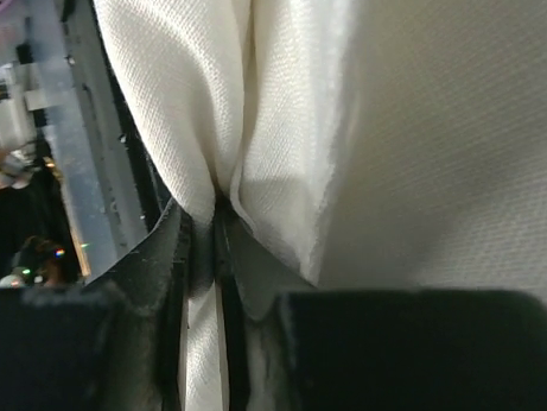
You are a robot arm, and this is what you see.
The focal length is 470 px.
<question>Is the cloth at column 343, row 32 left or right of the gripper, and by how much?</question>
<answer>Maybe 25 mm right.</answer>
